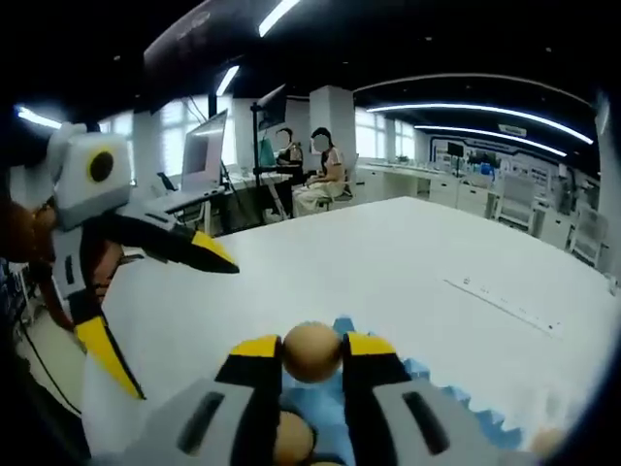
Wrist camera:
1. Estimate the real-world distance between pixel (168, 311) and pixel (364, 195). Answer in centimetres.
Best guess: 253.8 centimetres.
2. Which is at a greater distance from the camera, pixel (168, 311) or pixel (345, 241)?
I think pixel (345, 241).
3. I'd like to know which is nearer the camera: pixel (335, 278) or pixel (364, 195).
That would be pixel (335, 278).
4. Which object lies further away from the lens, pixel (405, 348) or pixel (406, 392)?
Pixel (405, 348) is the more distant one.
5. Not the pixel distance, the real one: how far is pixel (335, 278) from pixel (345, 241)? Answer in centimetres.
That's roughly 15.0 centimetres.
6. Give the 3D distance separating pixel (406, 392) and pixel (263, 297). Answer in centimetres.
It's about 24.3 centimetres.
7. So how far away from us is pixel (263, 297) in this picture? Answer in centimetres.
That's 26.8 centimetres.
